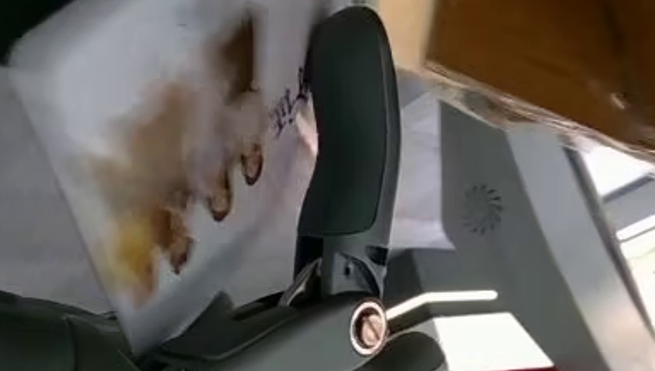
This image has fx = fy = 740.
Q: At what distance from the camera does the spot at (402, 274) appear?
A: 3.454 m or so.
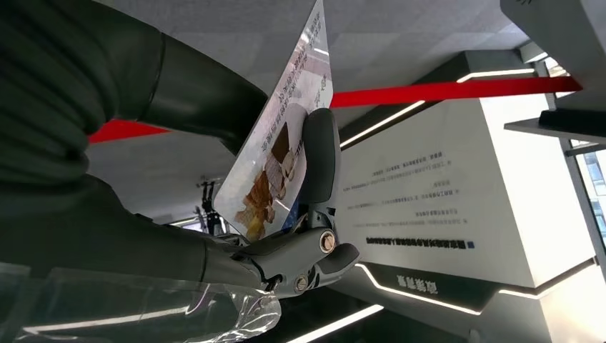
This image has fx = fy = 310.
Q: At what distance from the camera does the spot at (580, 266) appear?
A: 2.906 m or so.
